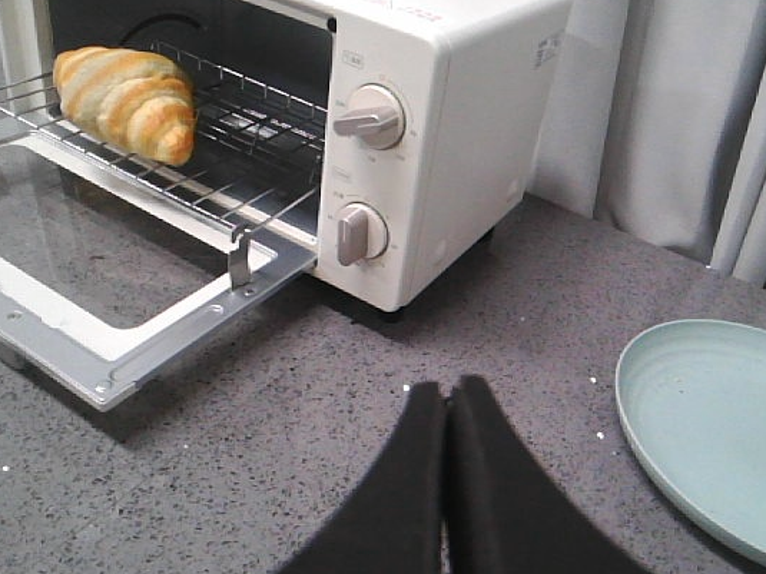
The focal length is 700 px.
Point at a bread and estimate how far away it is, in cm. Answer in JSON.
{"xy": [126, 98], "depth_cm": 45.7}
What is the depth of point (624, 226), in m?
0.700
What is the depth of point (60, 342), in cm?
37.0
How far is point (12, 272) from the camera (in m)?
0.410
